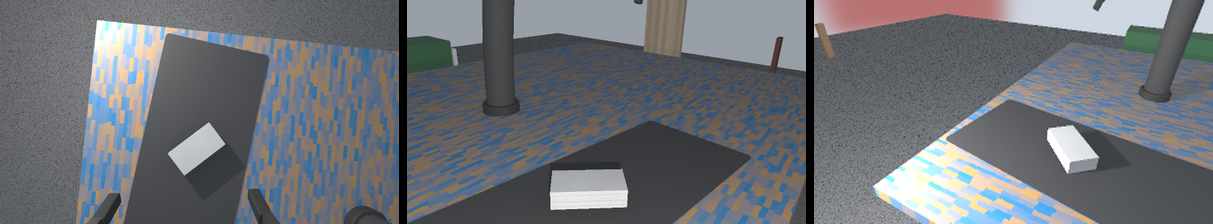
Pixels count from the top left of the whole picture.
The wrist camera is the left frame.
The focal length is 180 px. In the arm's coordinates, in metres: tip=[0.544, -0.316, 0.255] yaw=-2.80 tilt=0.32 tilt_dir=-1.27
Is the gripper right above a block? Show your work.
Block: pixel (196, 148)
Going straight down, the gripper lands at: (191, 151)
Error right in the picture ≈ 0.012 m
Error up in the picture ≈ 0.004 m
Picture right, in the arm's axes = (cos(yaw), sin(yaw)) = (cos(-2.80), sin(-2.80)) = (-0.942, -0.335)
Picture up, in the arm's axes = (-sin(yaw), cos(yaw)) = (0.335, -0.942)
Move = error right × picture right + error up × picture up = 0.012 × (-0.942, -0.335) + 0.004 × (0.335, -0.942) = (-0.010, -0.008) m
Goal = tip + move = (0.544, -0.316) + (-0.010, -0.008) = (0.534, -0.324) m
Distance to move = √((-0.010)² + (-0.008)²) = 0.013 m
Lined up (within 0.02 m)? 0.013 < 0.02, so yes
